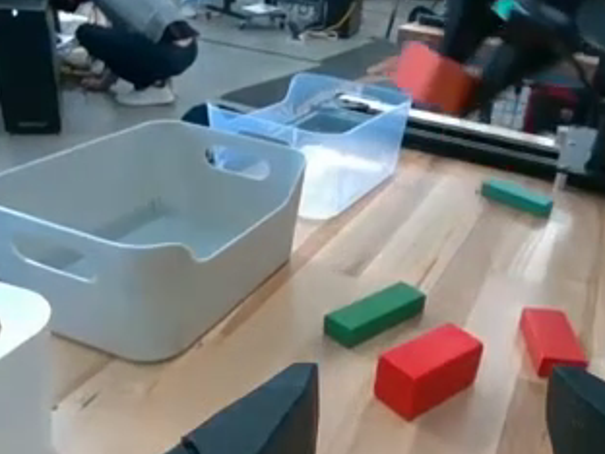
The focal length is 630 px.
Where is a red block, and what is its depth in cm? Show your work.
Position in the image: (427, 369)
Endpoints: (376, 397), (482, 344)
Size in pixels = sqrt((482 - 376)^2 + (397 - 344)^2) = 119 px
Physical size: about 7.0 cm
Depth = focal length * physical size / size in pixels = 630 * 7.0 / 119 = 37.1 cm
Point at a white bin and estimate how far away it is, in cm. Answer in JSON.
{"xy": [95, 212], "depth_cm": 45.4}
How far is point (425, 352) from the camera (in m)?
0.359
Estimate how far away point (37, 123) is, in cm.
332.2
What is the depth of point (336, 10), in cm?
477.2
